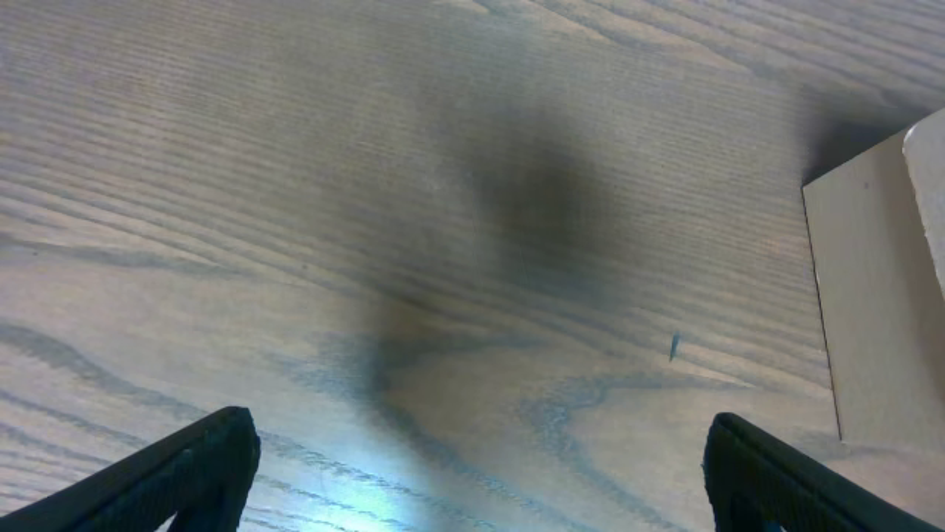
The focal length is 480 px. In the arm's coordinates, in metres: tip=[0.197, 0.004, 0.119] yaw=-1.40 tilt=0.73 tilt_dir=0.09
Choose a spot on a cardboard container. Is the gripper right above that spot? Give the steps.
Cardboard container: at (874, 201)
Going straight down, the gripper lands at: (452, 416)
Gap right in the image ≈ 0.188 m
Gap up in the image ≈ 0.094 m
Image right, in the arm's axes = (cos(yaw), sin(yaw)) = (cos(-1.40), sin(-1.40)) = (0.170, -0.985)
Image up, in the arm's axes = (-sin(yaw), cos(yaw)) = (0.985, 0.170)
Move = gap right × image right + gap up × image up = 0.188 × (0.170, -0.985) + 0.094 × (0.985, 0.170) = (0.125, -0.169) m
Goal = tip + move = (0.197, 0.004) + (0.125, -0.169) = (0.322, -0.165) m
Distance to move = √(0.125² + (-0.169)²) = 0.210 m
Lined up (within 0.02 m)? 0.210 ≥ 0.02, so no
